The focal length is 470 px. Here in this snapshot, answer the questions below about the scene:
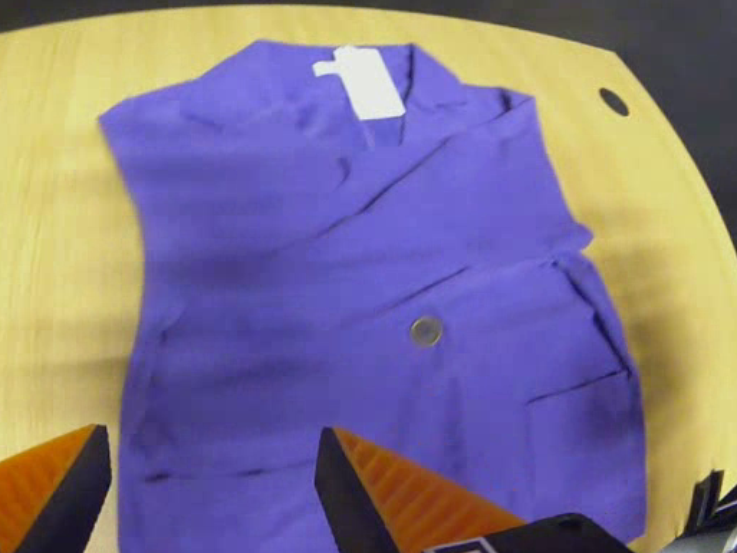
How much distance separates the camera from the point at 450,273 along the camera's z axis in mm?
363

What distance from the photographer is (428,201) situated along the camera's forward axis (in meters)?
0.385

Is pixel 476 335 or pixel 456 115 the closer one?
pixel 476 335

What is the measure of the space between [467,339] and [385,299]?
0.076 m

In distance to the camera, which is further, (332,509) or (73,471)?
(332,509)

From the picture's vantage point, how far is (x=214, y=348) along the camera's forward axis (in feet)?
0.948

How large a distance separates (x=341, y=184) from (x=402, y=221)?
0.199 feet

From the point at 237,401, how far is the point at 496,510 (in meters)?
0.215

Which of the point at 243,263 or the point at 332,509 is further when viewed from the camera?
the point at 243,263

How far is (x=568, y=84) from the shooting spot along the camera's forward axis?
21.78 inches

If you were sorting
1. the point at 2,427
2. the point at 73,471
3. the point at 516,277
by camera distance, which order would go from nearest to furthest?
1. the point at 73,471
2. the point at 2,427
3. the point at 516,277

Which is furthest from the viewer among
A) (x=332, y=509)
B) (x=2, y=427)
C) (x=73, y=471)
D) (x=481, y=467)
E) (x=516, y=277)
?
(x=516, y=277)

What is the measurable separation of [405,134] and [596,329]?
273 mm

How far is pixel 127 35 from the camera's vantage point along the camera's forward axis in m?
0.378

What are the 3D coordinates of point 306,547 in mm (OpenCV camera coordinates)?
(-24, 208, 261)

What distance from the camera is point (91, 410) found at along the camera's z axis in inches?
9.85

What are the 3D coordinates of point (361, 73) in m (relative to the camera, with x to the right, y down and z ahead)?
(0.006, -0.231, 0.431)

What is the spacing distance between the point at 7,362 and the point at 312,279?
0.759 ft

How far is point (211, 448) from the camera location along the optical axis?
0.870ft

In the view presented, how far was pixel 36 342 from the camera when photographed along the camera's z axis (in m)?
0.252

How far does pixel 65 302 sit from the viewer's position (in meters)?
0.269

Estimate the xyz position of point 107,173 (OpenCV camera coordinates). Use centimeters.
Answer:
(-20.4, -9.6, 31.5)

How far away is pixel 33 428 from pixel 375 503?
0.850 feet
